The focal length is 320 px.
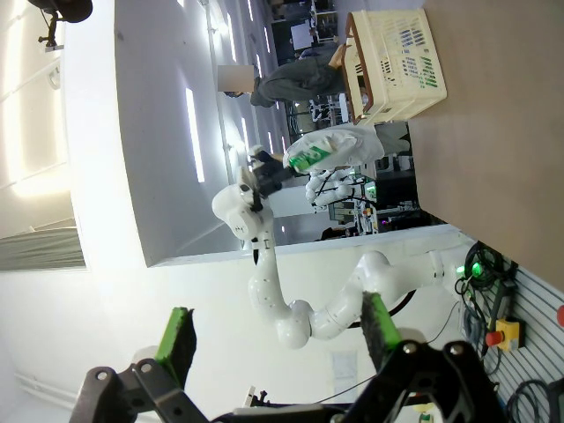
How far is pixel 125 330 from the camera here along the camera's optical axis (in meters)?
2.17

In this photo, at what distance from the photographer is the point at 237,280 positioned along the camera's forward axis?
79.67 inches

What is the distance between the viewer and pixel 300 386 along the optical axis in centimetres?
209.2

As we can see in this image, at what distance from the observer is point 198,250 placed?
2.92 m

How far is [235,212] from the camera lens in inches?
36.37

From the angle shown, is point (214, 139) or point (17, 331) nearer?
point (17, 331)

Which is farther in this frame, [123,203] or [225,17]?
[225,17]

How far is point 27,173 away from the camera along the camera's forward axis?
2.63m

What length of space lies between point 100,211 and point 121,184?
275 mm

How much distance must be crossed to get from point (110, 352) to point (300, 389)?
156.6cm

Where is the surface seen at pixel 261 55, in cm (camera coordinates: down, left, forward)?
(-323.3, 35.7, 572.5)

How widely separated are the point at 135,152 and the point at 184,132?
0.87 metres

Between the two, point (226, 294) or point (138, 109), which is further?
point (138, 109)

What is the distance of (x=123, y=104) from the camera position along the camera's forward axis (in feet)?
6.67

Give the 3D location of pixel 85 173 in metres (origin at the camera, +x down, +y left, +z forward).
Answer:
(-0.330, 1.435, 2.034)

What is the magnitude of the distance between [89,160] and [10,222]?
6.295 feet

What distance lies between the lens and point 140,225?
211.0 centimetres
